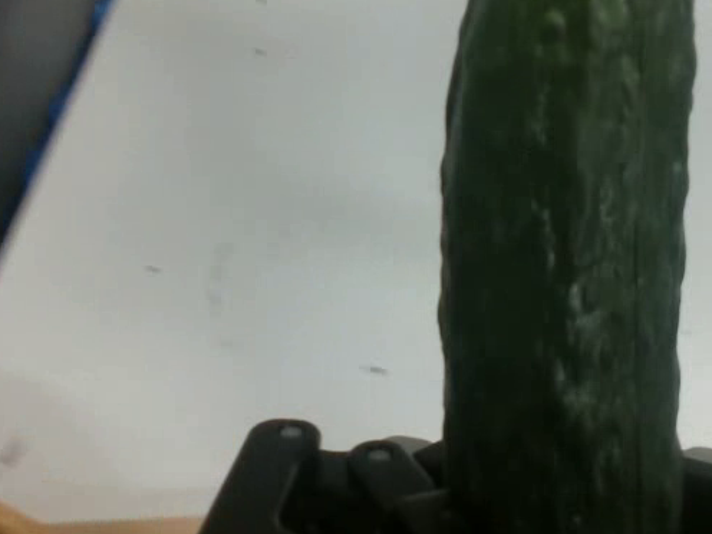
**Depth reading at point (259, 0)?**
Roughly 50.4 cm from the viewpoint.

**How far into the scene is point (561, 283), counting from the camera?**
Roughly 10.8 cm.

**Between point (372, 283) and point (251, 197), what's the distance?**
About 7.6 cm apart.

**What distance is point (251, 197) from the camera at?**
Around 43.6 cm.

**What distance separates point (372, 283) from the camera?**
Roughly 41.9 cm from the viewpoint.

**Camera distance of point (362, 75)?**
Around 47.8 cm.

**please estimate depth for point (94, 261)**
It's 42.2 cm away.

